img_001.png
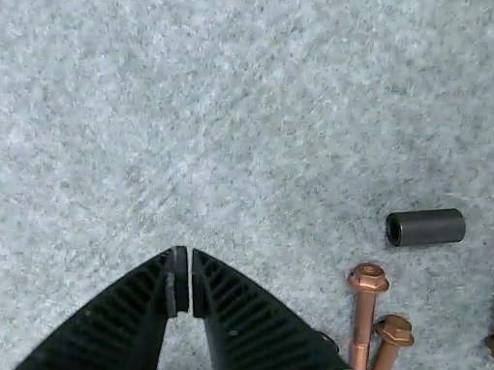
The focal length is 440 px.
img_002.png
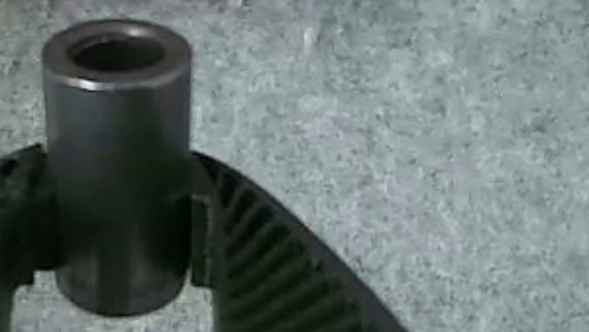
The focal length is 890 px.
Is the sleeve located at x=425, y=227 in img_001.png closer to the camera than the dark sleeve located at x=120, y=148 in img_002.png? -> No
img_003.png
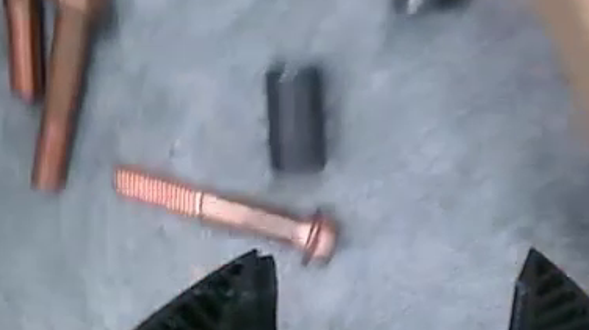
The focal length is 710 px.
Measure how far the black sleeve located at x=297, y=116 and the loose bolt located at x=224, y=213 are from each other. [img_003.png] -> 4.1 centimetres
